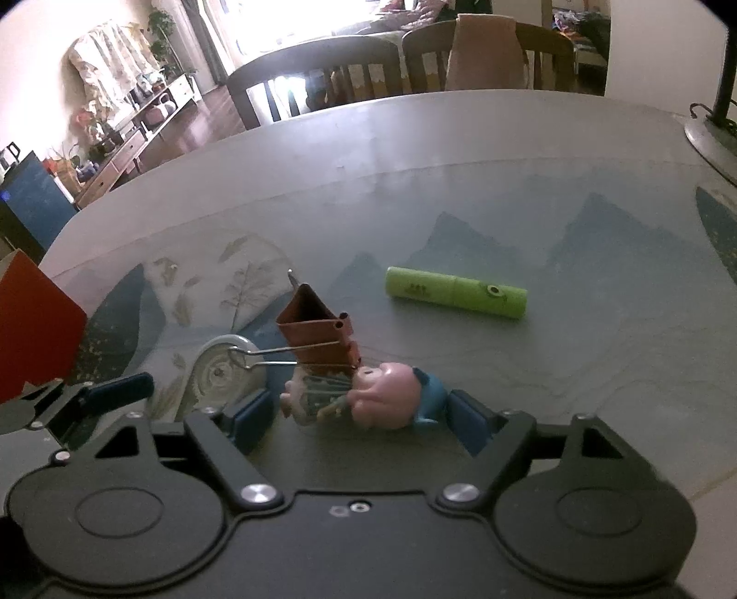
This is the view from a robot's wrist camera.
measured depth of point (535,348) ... 16.8 cm
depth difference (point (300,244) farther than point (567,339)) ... 8.2 cm
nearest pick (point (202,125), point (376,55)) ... Point (376,55)
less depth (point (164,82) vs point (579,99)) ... Point (579,99)
